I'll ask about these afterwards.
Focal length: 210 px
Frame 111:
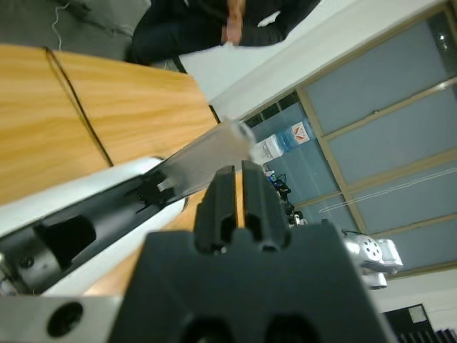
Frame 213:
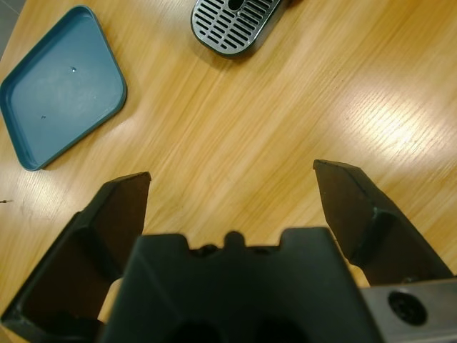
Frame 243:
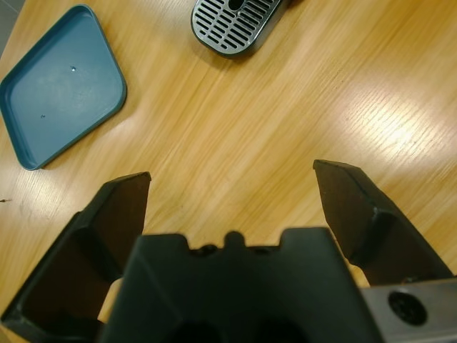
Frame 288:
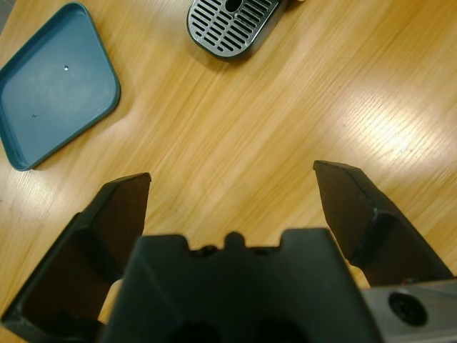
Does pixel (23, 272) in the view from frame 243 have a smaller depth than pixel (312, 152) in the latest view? no
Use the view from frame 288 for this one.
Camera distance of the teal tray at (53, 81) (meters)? 0.31
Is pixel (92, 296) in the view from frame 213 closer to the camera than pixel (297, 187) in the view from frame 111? yes
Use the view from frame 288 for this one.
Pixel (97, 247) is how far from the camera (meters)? 0.08
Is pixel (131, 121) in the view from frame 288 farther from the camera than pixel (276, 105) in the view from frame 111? no
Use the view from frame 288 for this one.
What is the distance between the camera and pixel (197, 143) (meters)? 0.26
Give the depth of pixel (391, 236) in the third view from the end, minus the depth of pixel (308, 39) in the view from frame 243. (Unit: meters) -0.16
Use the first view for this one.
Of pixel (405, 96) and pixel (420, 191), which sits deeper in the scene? pixel (420, 191)
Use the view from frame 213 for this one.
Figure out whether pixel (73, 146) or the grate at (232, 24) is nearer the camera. grate at (232, 24)
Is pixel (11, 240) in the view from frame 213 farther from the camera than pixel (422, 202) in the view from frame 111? no
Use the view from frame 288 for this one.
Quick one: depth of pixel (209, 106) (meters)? 0.26
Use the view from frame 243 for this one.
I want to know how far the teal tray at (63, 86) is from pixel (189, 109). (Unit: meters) 0.21
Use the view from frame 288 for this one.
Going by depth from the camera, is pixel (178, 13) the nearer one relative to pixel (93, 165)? yes
